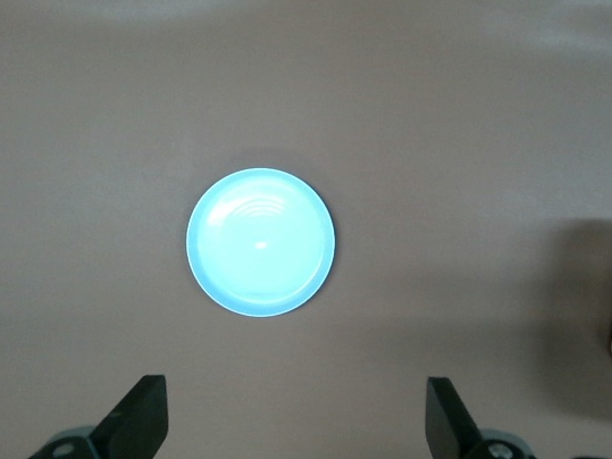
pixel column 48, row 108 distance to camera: 59 centimeters
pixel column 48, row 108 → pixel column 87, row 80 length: 6 centimeters
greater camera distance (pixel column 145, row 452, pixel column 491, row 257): Pixel column 491, row 257
